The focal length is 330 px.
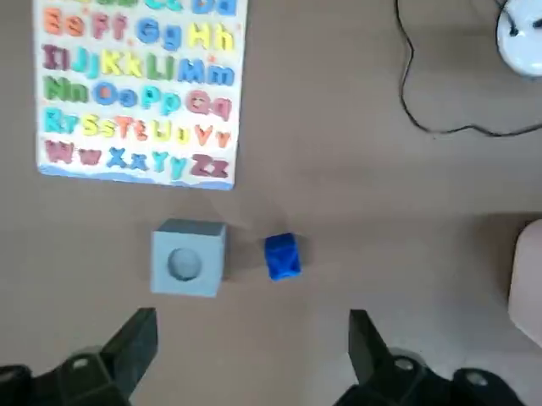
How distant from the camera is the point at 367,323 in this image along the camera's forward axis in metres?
0.123

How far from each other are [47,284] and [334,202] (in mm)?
489

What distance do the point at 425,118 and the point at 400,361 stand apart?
1.596 ft

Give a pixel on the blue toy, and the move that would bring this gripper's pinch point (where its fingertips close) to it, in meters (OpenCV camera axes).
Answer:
(283,257), offset (0.024, 0.020, 0.310)

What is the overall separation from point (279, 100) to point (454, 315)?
18.31 inches

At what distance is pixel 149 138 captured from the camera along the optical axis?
497 millimetres

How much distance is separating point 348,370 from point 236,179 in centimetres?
38.6

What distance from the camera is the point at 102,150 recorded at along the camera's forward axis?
1.639ft

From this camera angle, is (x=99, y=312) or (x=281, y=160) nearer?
(x=281, y=160)

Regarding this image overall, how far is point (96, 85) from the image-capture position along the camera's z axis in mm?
482

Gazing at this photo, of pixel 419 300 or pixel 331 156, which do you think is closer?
pixel 331 156

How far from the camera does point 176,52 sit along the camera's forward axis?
1.559ft

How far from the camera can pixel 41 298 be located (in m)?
0.543

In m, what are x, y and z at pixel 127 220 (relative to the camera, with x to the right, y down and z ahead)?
(-0.231, 0.020, 0.522)

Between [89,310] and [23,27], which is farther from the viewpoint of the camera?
[89,310]

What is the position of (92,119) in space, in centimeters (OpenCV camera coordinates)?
(-27.0, -13.3, 49.1)

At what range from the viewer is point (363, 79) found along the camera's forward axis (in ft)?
1.606

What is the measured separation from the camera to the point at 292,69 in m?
0.485
